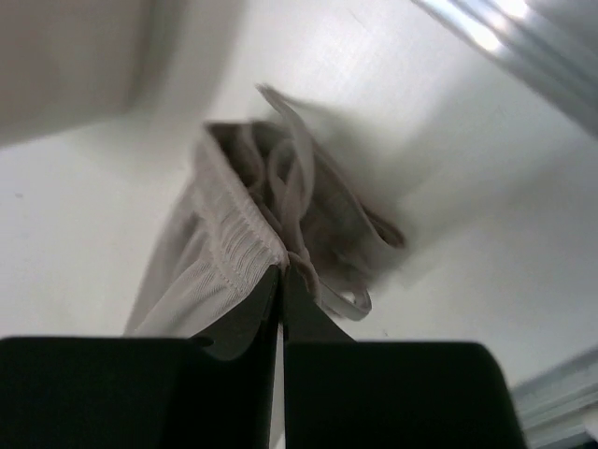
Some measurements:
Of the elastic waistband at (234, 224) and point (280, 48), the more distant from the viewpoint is point (280, 48).
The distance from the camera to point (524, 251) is 21.5 centimeters.
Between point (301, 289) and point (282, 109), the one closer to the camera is point (301, 289).
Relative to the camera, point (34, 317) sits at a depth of 54.6 centimeters.
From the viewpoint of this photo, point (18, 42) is 18.0 centimeters away.
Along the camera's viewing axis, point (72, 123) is 25.2 centimeters out.
